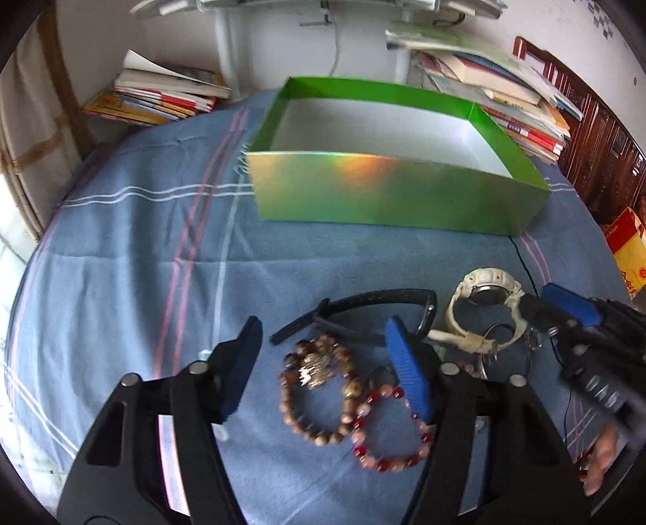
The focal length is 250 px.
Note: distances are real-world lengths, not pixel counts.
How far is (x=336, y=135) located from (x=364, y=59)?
306mm

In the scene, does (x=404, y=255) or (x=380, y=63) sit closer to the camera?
(x=404, y=255)

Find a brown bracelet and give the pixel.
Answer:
(319, 392)

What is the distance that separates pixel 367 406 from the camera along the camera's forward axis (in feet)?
0.424

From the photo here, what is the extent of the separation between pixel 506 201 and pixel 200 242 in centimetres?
27.7

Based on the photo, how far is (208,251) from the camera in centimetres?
19.9

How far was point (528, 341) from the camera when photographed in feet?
0.489

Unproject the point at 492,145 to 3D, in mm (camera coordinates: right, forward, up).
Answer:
(222, 246, 144)

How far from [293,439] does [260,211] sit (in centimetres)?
17.7

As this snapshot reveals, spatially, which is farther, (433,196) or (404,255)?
(404,255)

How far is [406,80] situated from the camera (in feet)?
1.280

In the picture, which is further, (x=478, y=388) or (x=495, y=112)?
(x=495, y=112)

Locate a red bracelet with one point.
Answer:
(388, 428)

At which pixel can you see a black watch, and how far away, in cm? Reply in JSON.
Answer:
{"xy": [372, 307], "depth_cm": 17.4}

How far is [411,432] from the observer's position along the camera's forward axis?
0.123 meters

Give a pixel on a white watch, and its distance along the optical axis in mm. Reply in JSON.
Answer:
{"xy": [485, 311], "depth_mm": 170}

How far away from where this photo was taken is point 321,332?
16.3 cm

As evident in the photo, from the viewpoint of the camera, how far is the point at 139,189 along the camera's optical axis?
24.5cm

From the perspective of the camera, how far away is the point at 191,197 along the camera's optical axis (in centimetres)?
23.7

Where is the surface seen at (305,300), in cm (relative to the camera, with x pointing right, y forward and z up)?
(-1.2, 17.7, -3.2)

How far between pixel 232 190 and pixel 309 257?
0.390 ft
